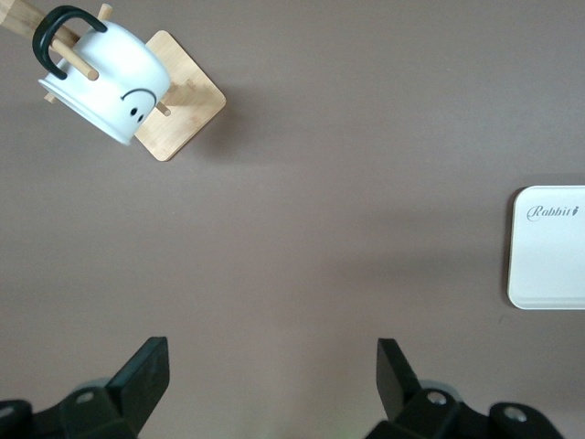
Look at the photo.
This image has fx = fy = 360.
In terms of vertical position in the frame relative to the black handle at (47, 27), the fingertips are further down.
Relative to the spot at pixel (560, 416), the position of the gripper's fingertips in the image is higher.
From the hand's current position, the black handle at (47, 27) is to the left.
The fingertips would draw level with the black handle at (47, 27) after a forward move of 14.5cm.
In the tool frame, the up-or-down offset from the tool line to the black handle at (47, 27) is 21.1cm up.
